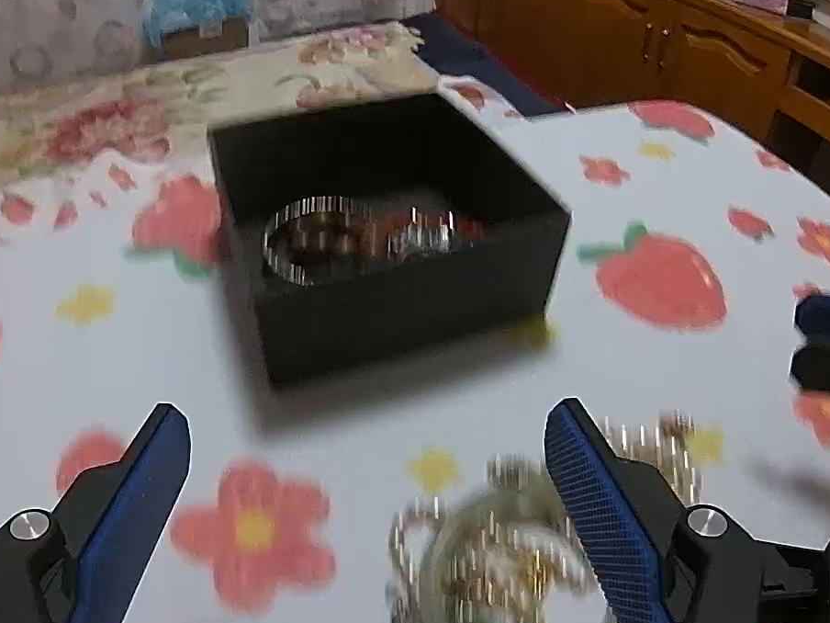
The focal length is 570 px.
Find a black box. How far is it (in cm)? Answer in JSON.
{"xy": [417, 300], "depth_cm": 21.0}
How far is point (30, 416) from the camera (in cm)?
20.3
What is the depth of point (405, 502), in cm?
18.3
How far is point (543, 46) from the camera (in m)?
1.735
